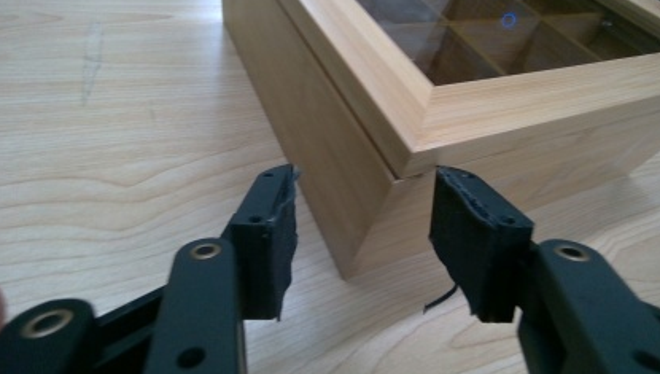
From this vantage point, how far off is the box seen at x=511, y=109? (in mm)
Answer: That's 120 mm.
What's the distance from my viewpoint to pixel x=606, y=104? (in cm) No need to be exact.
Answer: Around 13 cm.
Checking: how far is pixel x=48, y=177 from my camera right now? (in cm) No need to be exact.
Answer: About 16 cm.
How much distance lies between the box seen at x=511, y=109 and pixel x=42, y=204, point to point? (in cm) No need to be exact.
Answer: Somewhere around 20 cm.
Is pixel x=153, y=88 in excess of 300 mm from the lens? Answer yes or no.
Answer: no
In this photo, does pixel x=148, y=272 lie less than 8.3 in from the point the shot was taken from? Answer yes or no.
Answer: yes
